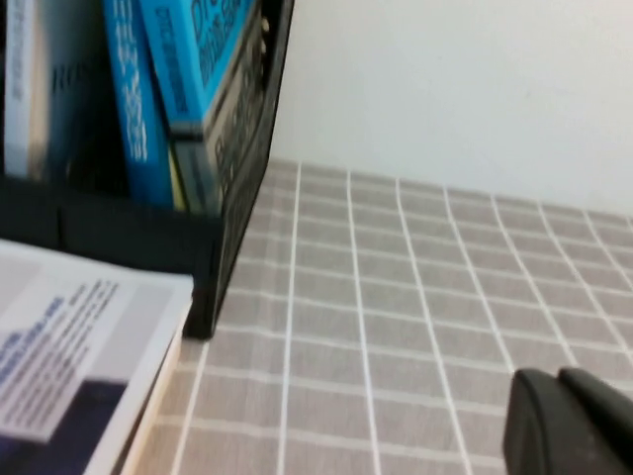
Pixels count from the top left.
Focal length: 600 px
<question>Quick sanity check: the point at column 335, row 60 more than 0.3 meters out from the camera?</question>
<answer>yes</answer>
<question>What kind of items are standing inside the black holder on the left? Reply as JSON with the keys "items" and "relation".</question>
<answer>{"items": "books", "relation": "in"}</answer>
<question>what depth is the point at column 360, row 311 at
Measure in metres. Digits only.</question>
<answer>0.427</answer>
<question>How much farther from the viewer is the point at column 282, row 118 than the point at column 624, row 338? Measure in metres. Digits only.</question>
<answer>0.120</answer>
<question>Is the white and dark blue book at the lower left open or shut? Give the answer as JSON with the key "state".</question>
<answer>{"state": "shut"}</answer>
<question>What's the camera depth reading for the stand at pixel column 148, row 237? Measure in metres. Digits only.</question>
<answer>0.323</answer>
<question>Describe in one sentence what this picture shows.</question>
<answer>A black holder with several books in it stands on a grey surface with a white grid pattern, with another book lying in front of it and a pale wall behind.</answer>
